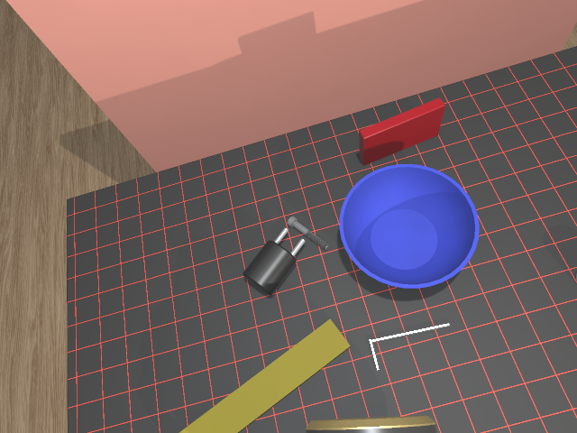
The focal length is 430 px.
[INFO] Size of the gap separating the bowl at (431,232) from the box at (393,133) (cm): 3.0
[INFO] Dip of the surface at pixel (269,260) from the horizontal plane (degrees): 0
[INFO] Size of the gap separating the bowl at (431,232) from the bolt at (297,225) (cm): 2.4
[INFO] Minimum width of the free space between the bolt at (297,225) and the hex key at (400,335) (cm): 8.5
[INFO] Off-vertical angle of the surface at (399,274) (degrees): 45
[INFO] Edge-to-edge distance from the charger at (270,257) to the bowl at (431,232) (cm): 3.8
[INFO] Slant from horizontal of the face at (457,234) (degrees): 56
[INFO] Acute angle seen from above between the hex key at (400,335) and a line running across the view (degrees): 11
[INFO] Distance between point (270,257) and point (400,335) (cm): 12.3
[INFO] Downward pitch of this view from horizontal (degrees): 64
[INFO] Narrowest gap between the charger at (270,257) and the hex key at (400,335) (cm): 8.6
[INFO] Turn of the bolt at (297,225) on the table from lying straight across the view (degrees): 41
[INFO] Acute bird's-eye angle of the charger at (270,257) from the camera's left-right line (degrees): 53
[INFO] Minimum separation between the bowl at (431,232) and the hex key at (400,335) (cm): 3.6
